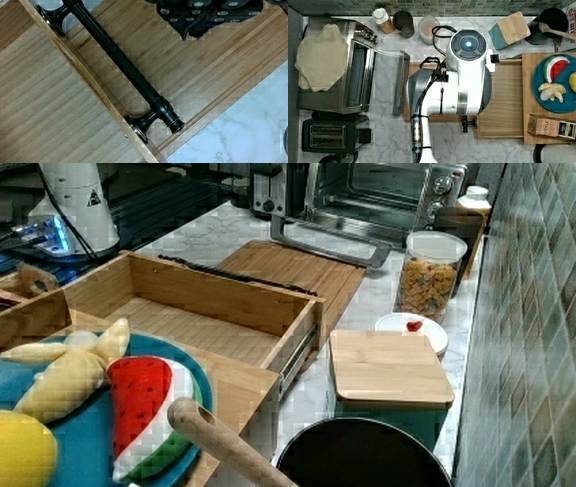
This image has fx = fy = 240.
The point at (x=216, y=145) lies at roughly 16.4 inches from the camera.
A string stretched from the black handle at (x=119, y=64) to the point at (x=22, y=135) would measure 9.1 inches.
Depth comparison of the point at (x=22, y=135) and the black handle at (x=119, y=64): the farther is the point at (x=22, y=135).
The z-distance from the camera to the point at (x=110, y=98) is 14.7 inches.
The depth of the point at (x=91, y=159) is 16.7 inches.
